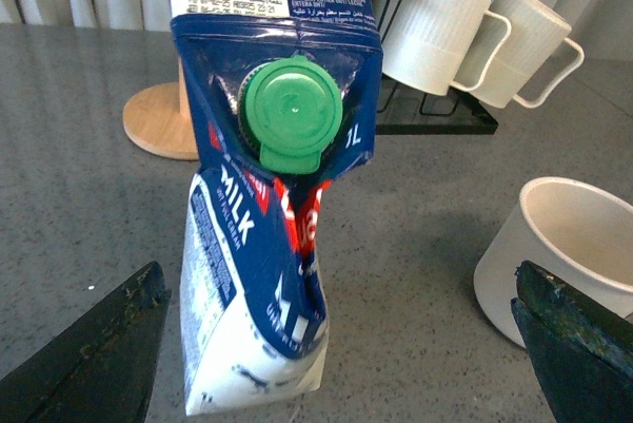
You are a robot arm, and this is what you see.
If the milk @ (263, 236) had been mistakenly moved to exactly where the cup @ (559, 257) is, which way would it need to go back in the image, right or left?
Left.
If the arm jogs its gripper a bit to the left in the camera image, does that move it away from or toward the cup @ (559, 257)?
Away from.
